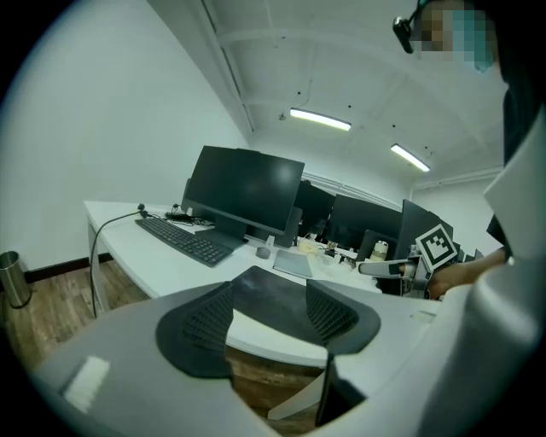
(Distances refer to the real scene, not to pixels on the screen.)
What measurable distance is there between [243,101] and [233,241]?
353.4 cm

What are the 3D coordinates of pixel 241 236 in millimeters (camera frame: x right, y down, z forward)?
(-156, 94, 618)

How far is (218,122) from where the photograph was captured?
1969 mm

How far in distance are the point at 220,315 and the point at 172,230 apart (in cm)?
48.9

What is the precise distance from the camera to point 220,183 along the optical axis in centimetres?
56.1

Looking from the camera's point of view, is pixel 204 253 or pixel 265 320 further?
pixel 204 253

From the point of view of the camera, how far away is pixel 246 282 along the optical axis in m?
0.308

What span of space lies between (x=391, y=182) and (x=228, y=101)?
15.069 feet

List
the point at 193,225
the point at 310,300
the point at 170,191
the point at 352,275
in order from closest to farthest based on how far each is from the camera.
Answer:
the point at 310,300
the point at 352,275
the point at 193,225
the point at 170,191

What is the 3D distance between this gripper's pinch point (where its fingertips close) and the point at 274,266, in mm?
357

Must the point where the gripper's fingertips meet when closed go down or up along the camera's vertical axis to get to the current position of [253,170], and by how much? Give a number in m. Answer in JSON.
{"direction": "up", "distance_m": 0.262}

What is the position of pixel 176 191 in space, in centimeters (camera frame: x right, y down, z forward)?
(-134.8, -36.5, 153.2)

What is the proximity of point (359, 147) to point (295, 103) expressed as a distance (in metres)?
2.054

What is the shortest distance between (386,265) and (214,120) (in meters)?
2.742

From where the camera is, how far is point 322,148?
10.565 ft

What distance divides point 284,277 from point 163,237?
0.423 meters

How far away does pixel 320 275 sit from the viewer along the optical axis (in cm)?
49.2

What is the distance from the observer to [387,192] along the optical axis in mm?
2879

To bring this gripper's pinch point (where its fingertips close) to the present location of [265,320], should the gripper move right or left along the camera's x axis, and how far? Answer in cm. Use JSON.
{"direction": "left", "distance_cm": 2.1}

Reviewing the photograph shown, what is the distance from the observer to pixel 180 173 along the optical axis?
1525 mm

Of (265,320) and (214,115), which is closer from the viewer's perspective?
(265,320)

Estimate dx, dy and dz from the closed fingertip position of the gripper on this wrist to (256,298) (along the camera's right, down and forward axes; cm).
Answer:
(-4.5, 12.8, 15.0)

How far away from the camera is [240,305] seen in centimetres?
22.2

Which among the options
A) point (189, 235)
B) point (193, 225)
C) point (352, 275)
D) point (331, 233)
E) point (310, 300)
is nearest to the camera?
point (310, 300)

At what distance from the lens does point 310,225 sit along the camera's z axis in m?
0.986

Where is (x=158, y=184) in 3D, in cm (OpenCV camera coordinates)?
(-138.8, -40.0, 123.0)

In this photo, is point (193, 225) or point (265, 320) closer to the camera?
point (265, 320)
